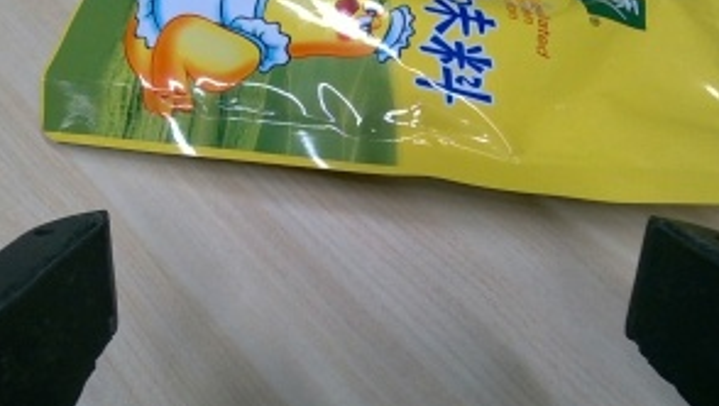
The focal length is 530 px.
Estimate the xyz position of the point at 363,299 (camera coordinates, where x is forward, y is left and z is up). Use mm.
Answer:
(128, -1, -23)

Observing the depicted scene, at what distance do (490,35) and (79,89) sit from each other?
114mm

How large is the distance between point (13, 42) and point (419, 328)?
0.510 ft

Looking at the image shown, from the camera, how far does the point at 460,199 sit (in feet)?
0.470

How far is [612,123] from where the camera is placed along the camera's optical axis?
14.7 centimetres

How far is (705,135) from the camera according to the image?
5.83 inches

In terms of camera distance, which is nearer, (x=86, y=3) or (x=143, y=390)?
(x=143, y=390)

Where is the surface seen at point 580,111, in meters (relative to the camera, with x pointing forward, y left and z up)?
(0.148, -0.059, 0.025)

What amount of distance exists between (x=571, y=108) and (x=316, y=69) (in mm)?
70

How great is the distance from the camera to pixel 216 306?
125 mm

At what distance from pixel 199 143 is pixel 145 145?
0.015 metres

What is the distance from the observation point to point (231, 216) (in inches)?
5.39

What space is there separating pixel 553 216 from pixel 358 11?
2.98 inches

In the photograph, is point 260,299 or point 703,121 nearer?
point 260,299

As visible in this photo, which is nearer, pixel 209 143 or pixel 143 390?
pixel 143 390

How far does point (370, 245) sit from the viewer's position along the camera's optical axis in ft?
0.444

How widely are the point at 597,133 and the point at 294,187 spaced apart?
0.082 meters

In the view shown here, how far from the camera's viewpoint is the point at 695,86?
0.152m

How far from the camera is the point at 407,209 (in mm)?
141

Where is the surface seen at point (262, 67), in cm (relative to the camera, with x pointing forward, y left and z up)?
(14.0, 2.6, 3.6)

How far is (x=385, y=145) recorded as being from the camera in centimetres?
13.7
